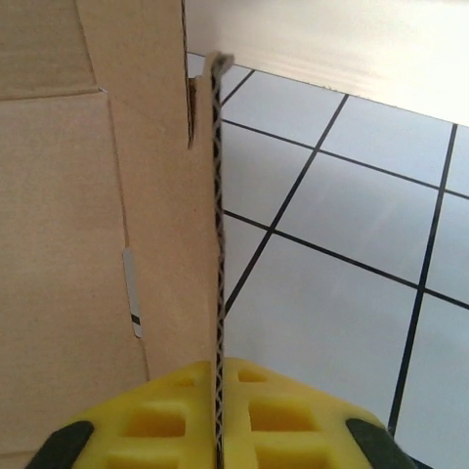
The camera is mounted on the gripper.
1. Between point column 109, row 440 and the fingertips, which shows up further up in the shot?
the fingertips
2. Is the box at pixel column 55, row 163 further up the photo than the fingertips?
yes
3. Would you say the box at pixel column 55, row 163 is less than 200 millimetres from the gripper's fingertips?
yes
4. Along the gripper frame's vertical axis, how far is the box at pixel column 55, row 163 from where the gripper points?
36 millimetres up
